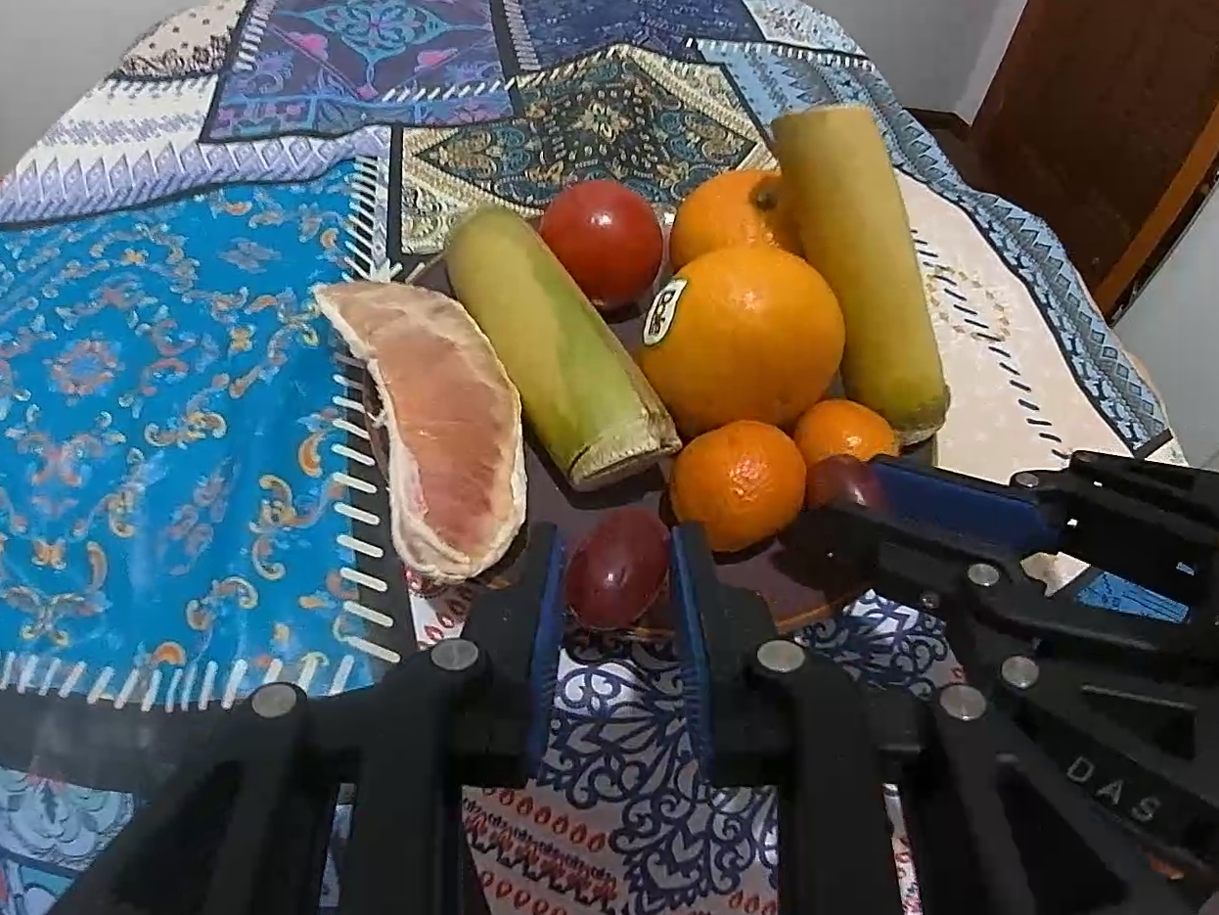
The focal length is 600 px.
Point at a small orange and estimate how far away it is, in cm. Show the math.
Pixel: (737, 480)
Edge pixels: (674, 515), (799, 455)
Size in pixels = √((799 − 674)² + (515 − 455)²) = 139 px
Physical size ≈ 3.6 cm
Distance = focal length × physical size / size in pixels = 600 × 3.6 / 139 = 15.5 cm
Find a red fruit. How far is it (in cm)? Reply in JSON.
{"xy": [617, 571], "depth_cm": 11.8}
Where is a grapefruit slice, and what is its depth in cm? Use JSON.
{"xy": [449, 399], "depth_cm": 15.0}
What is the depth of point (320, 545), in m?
0.151
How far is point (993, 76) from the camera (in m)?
1.613
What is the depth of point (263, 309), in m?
0.197
